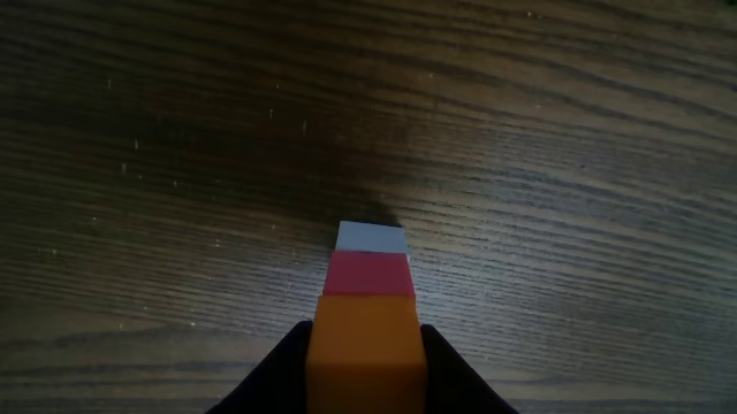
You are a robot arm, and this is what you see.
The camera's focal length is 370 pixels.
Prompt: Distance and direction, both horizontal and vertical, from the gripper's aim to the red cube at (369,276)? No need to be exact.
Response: right: 0 centimeters and up: 1 centimeter

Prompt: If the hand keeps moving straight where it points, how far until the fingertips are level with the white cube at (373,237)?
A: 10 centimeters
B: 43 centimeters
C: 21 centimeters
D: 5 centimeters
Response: D

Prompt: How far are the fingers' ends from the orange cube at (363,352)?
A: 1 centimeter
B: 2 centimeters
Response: B

